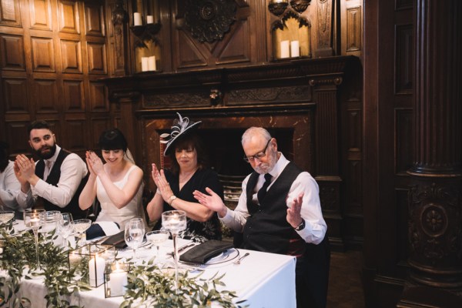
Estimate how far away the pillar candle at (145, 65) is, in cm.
536.7
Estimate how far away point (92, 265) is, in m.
1.728
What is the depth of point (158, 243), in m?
1.786
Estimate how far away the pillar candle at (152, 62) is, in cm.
533.6
